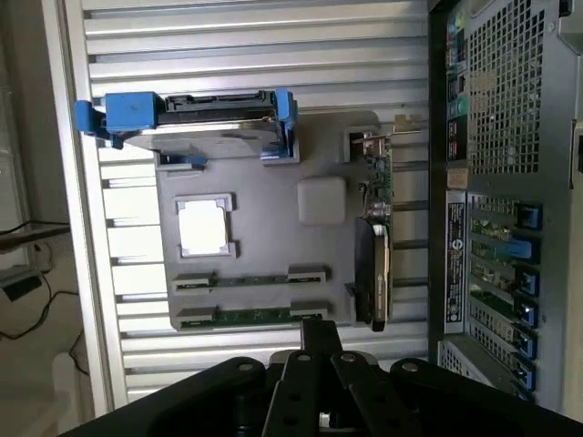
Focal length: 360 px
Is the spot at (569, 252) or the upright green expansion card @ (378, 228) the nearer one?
spot at (569, 252)
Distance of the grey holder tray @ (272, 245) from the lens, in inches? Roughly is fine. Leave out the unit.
14
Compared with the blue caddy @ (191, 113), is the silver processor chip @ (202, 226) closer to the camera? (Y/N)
N
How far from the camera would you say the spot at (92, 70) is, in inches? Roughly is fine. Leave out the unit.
14
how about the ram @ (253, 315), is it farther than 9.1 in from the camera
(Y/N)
Y
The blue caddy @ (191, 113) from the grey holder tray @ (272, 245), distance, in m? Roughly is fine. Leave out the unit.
0.18
